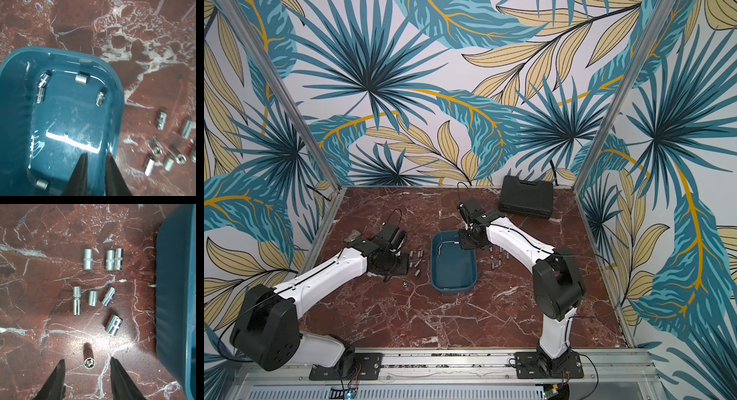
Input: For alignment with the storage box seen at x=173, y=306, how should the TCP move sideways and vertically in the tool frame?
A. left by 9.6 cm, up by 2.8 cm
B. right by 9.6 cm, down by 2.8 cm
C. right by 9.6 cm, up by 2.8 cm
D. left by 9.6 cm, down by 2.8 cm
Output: C
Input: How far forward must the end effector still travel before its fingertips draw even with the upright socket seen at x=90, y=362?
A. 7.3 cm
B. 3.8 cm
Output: B
